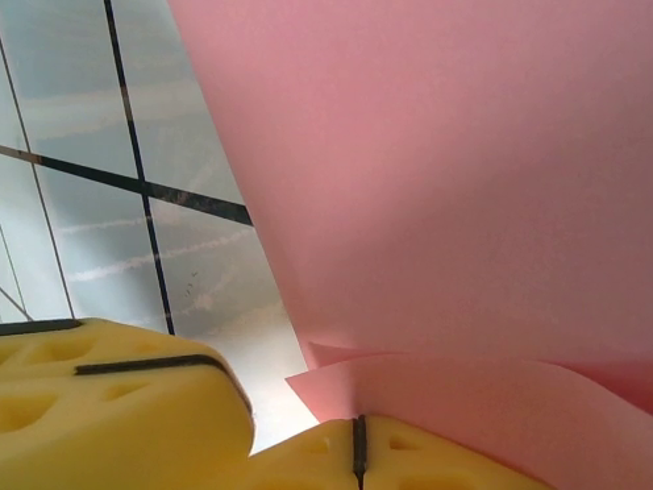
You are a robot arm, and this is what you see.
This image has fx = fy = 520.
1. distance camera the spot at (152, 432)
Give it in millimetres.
71
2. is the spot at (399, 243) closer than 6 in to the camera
Yes
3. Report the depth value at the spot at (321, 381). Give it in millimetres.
100
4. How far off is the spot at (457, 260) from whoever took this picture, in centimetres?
6.9
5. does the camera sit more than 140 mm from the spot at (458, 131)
No
